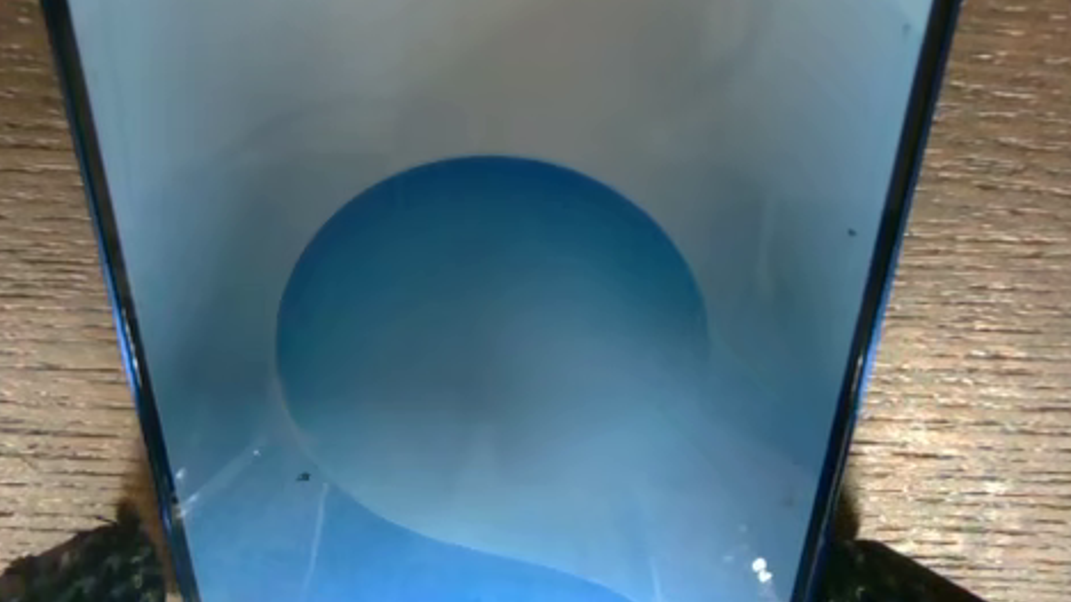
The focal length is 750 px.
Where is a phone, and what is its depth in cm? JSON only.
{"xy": [497, 138], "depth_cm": 7.1}
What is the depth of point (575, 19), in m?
0.067
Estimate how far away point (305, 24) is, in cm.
6.7
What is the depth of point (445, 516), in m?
0.088
